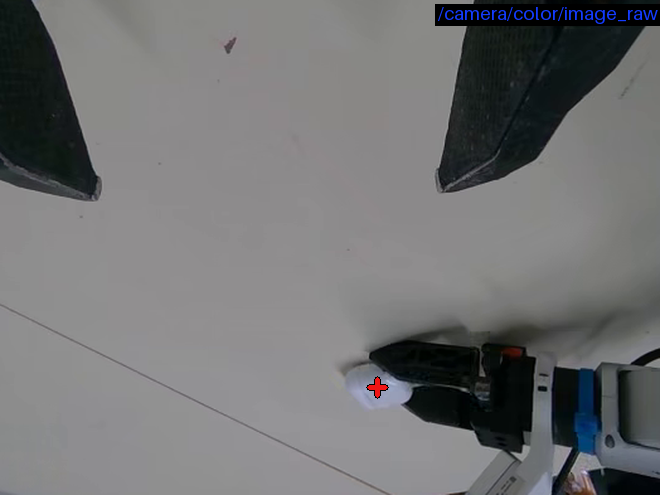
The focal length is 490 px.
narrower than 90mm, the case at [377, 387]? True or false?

True

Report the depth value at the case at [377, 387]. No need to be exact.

351mm

